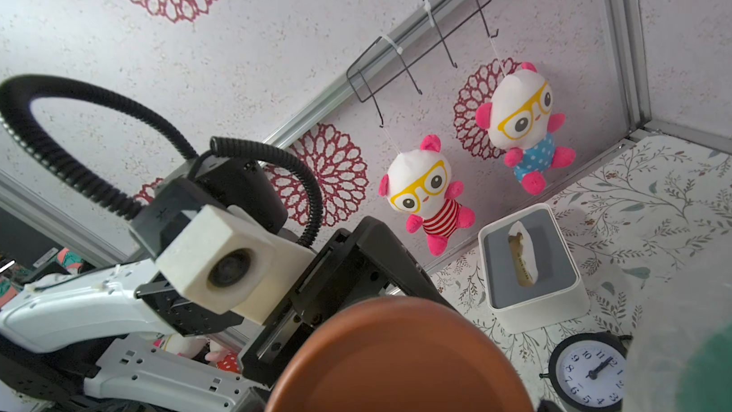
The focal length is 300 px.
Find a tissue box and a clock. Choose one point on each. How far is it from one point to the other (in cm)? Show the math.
Tissue box: pixel (530, 265), depth ~ 44.6 cm
Clock: pixel (589, 373), depth ~ 33.5 cm
Difference across the image ~ 10.8 cm
Depth difference = 44.6 - 33.5 = 11.1 cm
Total distance = sqrt(difference across the image**2 + depth difference**2) = sqrt(10.8**2 + 11.1**2) = 15.5 cm
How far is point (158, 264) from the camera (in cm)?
11.6
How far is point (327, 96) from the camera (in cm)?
50.8
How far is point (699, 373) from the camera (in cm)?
11.0
